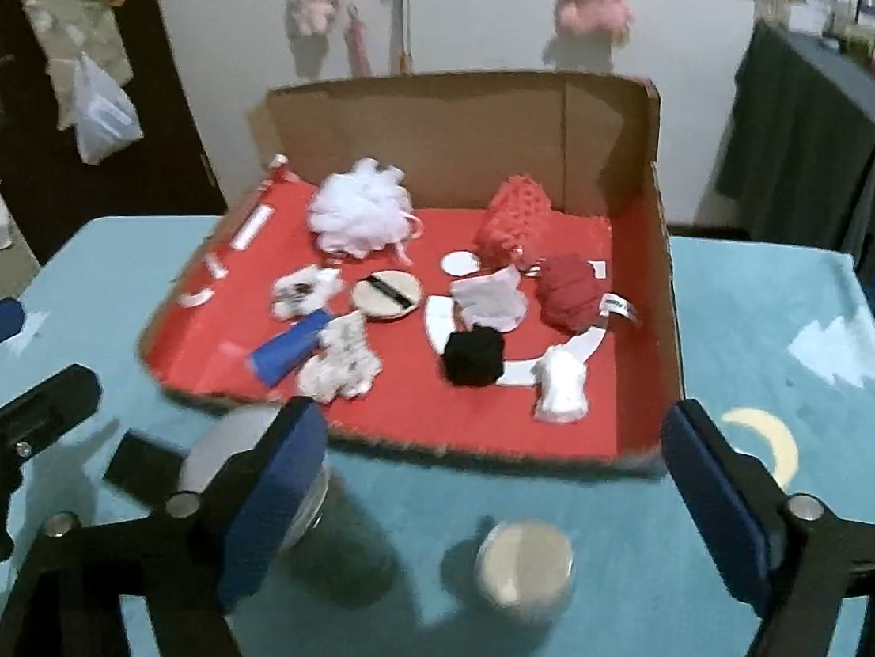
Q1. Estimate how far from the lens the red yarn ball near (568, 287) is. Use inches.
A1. Its depth is about 13.3 inches.

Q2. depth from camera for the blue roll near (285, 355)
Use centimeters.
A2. 32.8 centimeters from the camera.

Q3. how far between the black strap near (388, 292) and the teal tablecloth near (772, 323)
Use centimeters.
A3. About 30.0 centimeters.

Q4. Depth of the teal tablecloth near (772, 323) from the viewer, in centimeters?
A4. Approximately 33.6 centimeters.

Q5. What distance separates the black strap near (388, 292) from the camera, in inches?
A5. It's roughly 14.3 inches from the lens.

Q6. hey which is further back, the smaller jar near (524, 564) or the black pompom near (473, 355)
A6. the black pompom

